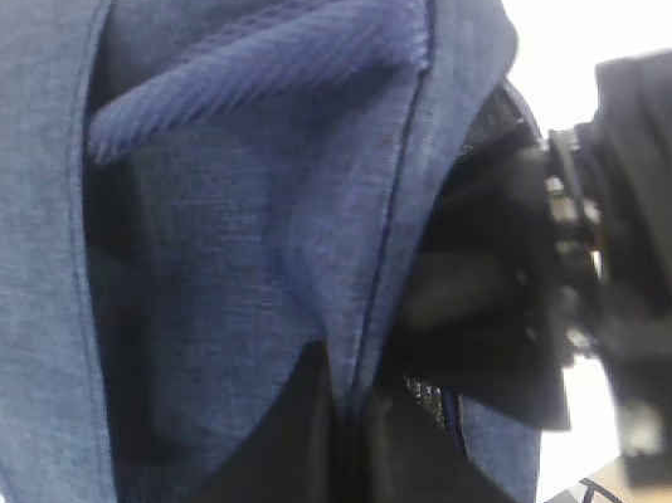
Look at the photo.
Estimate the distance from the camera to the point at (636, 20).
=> 13.9 inches.
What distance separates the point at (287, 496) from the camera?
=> 2.8 inches.
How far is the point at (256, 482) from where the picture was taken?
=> 2.9 inches.
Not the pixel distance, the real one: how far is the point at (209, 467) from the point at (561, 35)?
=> 12.1 inches.
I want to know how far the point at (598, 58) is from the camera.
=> 13.7 inches.
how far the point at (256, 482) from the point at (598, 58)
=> 13.6 inches.
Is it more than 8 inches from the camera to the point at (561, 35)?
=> Yes.
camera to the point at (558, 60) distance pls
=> 13.4 inches.
